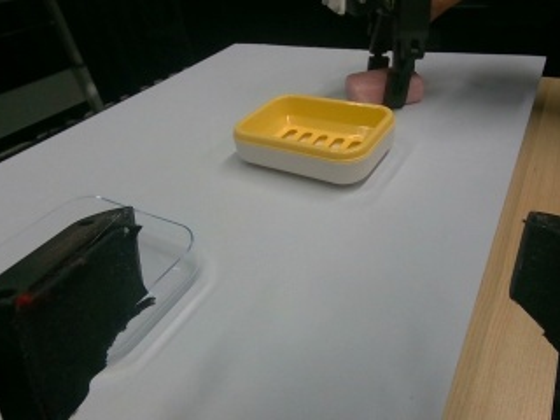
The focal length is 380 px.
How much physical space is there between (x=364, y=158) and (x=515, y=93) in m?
0.24

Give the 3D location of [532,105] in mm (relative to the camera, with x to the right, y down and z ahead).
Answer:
(266, -110, 390)

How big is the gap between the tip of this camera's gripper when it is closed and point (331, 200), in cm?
19.3

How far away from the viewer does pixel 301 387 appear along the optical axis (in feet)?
0.62

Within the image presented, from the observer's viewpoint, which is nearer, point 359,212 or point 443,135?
point 359,212

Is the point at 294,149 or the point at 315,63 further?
the point at 315,63

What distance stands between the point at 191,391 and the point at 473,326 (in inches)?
6.08

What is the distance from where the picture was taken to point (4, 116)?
151.6 centimetres

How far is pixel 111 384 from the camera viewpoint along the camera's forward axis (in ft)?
0.67

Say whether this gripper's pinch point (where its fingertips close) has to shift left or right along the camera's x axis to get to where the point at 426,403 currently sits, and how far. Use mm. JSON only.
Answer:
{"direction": "right", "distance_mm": 55}

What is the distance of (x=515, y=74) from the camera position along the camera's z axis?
44.7 cm

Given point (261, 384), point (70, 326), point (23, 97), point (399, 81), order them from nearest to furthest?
point (70, 326) < point (261, 384) < point (399, 81) < point (23, 97)

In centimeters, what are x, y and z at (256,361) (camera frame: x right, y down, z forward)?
(-1.3, 8.1, 20.3)

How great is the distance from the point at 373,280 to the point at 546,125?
268 millimetres

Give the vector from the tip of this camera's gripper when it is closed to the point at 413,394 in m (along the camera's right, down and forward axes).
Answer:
(0.051, 0.080, 0.064)

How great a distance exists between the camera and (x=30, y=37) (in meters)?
1.51

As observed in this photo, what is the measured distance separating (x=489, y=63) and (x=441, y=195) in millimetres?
302

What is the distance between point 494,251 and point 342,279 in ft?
0.34

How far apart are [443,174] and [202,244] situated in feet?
0.67

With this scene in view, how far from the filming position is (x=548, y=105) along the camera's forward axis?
388 millimetres

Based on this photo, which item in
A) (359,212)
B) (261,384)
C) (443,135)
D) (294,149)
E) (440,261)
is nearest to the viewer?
(261,384)

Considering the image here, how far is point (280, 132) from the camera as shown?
384 mm

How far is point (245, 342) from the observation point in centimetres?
21.3

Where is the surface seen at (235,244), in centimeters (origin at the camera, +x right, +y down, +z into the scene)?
(-3.2, 2.5, 27.9)

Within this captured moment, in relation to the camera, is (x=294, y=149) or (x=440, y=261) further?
(x=294, y=149)

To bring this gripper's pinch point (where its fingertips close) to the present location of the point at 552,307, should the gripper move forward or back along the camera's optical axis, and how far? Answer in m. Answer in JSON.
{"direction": "back", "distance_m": 0.036}

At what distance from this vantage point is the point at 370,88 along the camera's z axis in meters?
0.41
